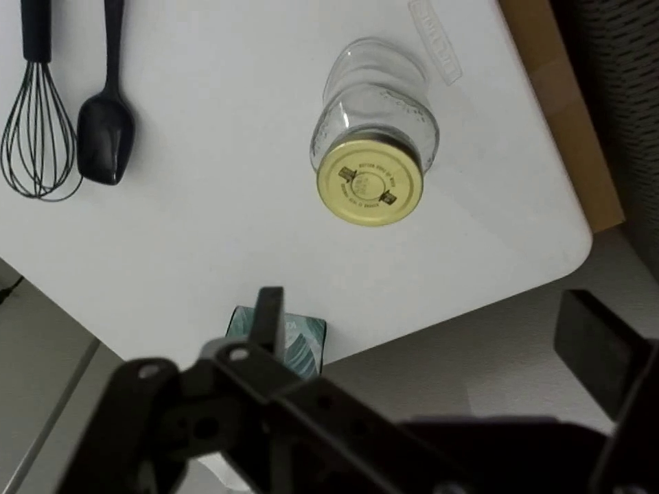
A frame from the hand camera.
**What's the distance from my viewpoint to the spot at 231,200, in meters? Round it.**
0.54 meters

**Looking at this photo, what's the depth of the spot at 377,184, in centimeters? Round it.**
31 centimeters

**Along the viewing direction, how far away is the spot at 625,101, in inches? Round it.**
20 inches

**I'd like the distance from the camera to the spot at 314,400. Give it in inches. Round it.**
4 inches

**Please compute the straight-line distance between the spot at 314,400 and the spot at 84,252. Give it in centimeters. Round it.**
58 centimeters

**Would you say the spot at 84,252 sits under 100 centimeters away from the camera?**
yes

